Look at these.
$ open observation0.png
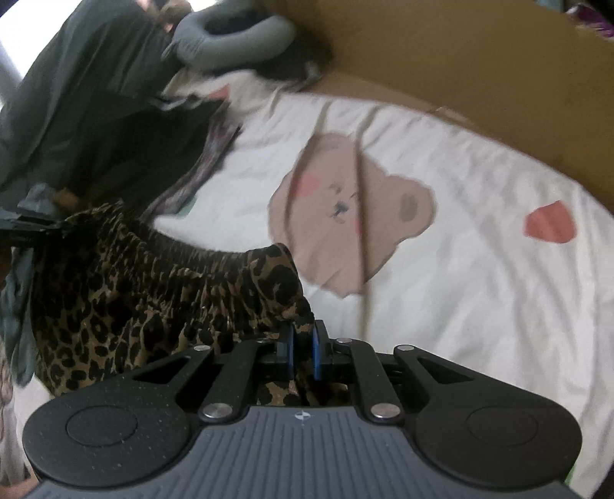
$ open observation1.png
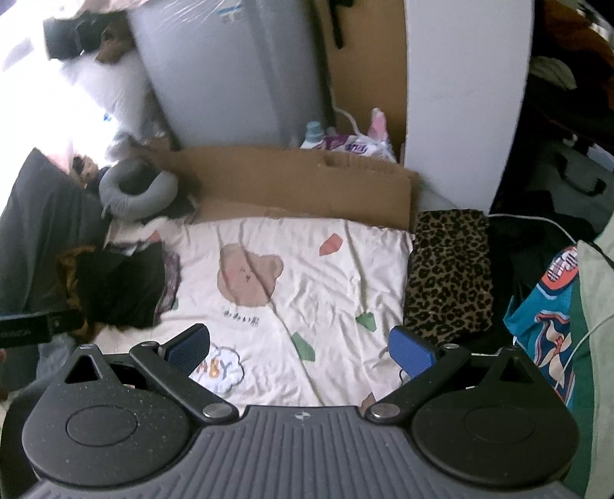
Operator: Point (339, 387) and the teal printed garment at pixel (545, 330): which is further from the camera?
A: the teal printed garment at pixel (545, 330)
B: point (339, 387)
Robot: B
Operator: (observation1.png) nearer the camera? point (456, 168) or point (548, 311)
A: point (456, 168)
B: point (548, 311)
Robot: B
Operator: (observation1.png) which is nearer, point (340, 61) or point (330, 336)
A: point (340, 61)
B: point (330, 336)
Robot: B
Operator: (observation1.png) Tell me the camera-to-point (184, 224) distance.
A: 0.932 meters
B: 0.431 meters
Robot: A
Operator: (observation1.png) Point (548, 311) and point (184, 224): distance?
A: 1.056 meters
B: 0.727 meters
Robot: A
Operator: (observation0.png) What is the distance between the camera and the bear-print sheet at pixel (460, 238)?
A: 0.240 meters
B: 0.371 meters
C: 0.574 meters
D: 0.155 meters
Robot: A
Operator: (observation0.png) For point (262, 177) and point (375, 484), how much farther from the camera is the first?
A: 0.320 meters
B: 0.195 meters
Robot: A
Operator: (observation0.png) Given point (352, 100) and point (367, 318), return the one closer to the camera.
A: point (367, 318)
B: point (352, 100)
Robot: A
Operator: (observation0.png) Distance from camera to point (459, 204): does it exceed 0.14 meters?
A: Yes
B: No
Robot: A
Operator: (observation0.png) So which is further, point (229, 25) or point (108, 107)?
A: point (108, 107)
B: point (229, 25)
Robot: B
